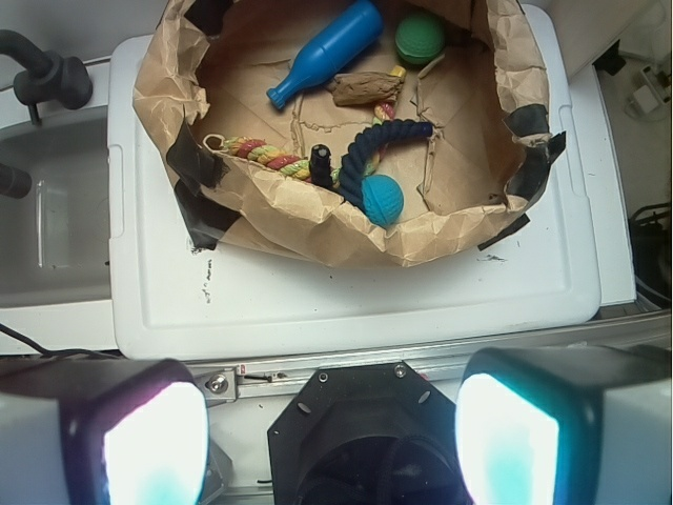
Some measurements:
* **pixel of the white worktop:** (314, 294)
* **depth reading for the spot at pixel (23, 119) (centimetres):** 31.1
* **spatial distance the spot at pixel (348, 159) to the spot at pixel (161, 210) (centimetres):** 16.5
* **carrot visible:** NO.
